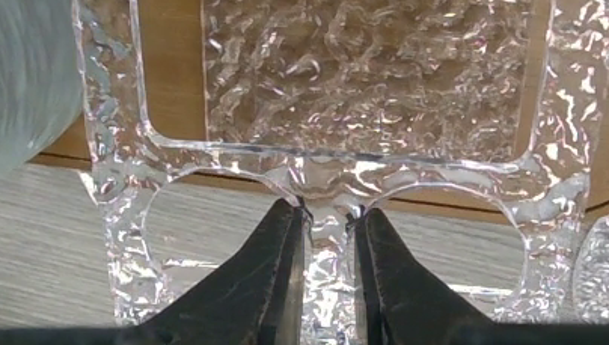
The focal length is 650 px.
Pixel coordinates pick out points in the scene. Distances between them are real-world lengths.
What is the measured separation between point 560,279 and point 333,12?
2.83 inches

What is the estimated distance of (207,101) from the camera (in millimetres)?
131

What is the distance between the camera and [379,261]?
0.107 m

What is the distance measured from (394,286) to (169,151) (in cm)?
6.1

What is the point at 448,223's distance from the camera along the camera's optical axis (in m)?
0.254

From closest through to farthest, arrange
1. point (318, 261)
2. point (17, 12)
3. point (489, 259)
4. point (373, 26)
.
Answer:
point (373, 26)
point (318, 261)
point (17, 12)
point (489, 259)

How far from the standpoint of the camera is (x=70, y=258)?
0.290 m

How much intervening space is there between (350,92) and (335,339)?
57 millimetres

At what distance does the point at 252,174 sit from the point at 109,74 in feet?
0.113

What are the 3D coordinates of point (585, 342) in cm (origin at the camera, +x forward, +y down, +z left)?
(3.4, 0.9, -1.5)

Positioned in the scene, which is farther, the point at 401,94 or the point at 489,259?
the point at 489,259

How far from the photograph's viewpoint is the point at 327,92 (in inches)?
4.97

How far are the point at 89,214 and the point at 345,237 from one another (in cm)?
17.2

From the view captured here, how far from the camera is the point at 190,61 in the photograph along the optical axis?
0.128 metres

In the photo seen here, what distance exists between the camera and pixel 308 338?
0.147 m

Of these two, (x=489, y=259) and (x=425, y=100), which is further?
(x=489, y=259)

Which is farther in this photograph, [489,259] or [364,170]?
[489,259]

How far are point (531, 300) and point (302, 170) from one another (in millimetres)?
56

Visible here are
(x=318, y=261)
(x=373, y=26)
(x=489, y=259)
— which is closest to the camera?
(x=373, y=26)

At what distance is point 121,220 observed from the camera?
0.471 feet

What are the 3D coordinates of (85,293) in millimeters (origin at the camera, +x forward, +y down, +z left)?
(297, 53, 97)

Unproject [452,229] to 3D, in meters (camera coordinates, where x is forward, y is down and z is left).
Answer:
(0.255, 0.022, -0.059)

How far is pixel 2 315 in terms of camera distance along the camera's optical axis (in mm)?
310
